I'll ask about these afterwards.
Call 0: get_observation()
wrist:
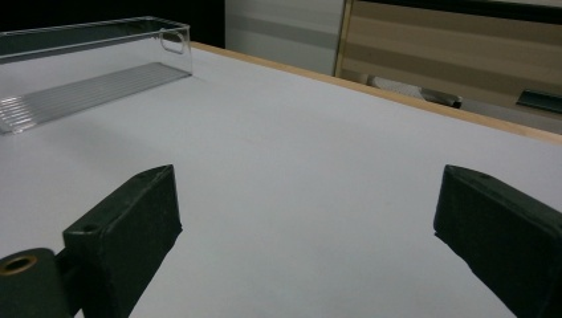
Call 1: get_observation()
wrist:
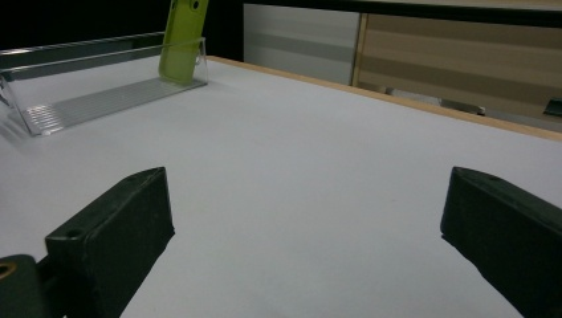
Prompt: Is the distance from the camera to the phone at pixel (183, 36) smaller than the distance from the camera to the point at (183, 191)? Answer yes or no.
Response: No

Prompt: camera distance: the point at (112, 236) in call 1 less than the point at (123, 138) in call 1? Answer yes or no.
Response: Yes

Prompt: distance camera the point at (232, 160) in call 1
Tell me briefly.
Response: Roughly 28.6 cm from the viewpoint.

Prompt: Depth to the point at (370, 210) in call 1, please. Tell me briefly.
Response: Close to 22.7 cm.

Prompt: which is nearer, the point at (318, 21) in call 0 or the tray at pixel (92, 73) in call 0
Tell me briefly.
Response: Going with the tray at pixel (92, 73) in call 0.

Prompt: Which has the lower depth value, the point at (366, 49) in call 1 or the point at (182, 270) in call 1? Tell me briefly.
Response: I'd say the point at (182, 270) in call 1.

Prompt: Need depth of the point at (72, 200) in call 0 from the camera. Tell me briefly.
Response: It's roughly 22.3 cm from the lens.

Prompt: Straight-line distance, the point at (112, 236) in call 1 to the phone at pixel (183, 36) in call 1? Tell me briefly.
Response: Approximately 46.7 cm.

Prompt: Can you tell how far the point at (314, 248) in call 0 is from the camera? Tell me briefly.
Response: Depth: 19.8 cm.

